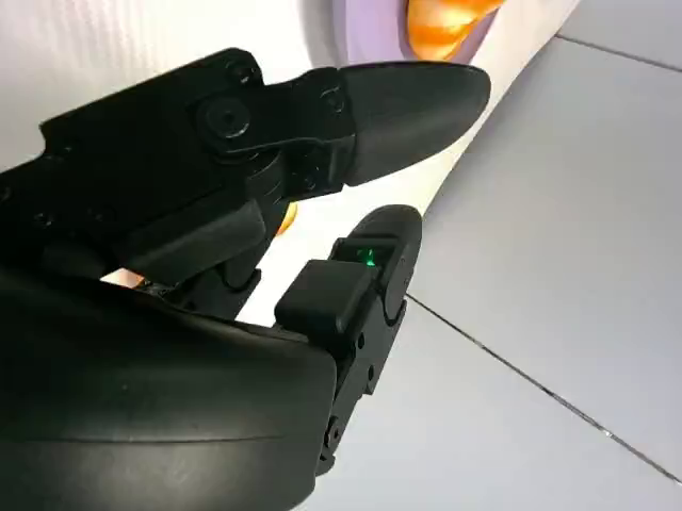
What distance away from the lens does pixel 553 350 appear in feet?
1.796

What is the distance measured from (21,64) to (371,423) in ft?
1.959

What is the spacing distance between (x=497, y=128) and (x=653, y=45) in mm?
218

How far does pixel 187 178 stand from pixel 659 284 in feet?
2.006

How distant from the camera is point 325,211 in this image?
0.385 metres

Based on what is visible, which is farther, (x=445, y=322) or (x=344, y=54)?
(x=445, y=322)

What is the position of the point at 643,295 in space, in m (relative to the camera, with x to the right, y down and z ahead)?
(0.377, 0.045, 0.516)

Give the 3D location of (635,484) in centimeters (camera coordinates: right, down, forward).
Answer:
(34.5, 26.5, 48.5)

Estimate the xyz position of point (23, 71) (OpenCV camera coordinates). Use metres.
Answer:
(-0.122, -0.073, 0.160)

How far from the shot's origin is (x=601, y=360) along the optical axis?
1.713 ft

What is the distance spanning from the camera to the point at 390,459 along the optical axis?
60.9 cm

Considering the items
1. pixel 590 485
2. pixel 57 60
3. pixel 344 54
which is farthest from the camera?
pixel 590 485

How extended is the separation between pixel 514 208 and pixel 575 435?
31.2 centimetres

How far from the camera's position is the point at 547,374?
545 mm

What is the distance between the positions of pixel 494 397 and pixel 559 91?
450 mm

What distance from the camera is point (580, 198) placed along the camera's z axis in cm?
56.7

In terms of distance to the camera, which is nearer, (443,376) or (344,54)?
(344,54)

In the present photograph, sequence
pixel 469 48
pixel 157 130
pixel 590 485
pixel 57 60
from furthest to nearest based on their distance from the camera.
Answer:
pixel 590 485 > pixel 469 48 > pixel 57 60 > pixel 157 130

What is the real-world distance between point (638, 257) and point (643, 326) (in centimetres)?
8.7

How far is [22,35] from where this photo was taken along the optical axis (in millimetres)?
154

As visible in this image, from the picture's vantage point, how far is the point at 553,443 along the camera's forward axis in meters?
0.527

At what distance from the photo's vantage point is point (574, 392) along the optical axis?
52.8cm
